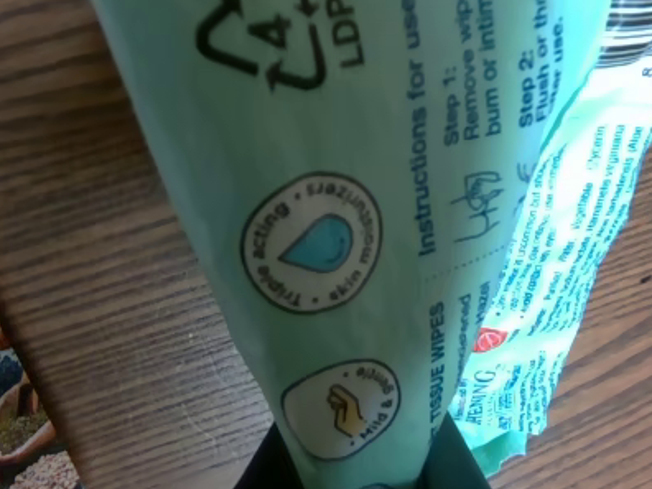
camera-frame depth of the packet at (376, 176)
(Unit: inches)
2in, roughly.

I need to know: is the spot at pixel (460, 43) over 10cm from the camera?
no

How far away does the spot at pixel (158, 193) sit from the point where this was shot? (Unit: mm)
About 127mm.

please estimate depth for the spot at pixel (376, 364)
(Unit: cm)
I'd estimate 6cm.

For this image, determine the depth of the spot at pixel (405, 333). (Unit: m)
Maybe 0.06m.

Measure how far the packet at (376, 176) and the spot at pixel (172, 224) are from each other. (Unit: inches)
About 3in, straight-line.

